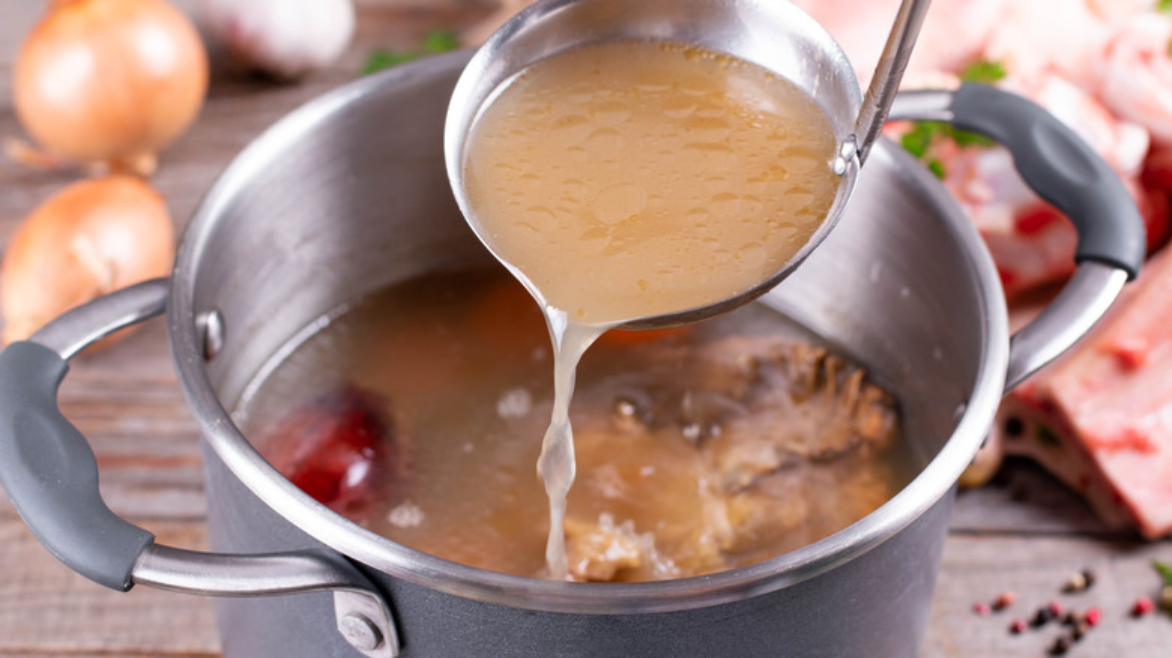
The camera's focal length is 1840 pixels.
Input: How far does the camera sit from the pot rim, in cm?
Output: 38.7 cm
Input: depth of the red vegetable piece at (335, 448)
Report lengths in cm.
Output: 50.6 cm
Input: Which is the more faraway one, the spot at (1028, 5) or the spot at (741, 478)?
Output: the spot at (1028, 5)
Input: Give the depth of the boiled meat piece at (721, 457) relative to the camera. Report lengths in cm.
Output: 51.5 cm
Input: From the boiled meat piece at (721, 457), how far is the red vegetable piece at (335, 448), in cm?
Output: 10.7 cm
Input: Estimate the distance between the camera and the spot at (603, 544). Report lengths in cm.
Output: 47.6 cm
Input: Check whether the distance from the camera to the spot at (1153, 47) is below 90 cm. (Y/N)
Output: Y
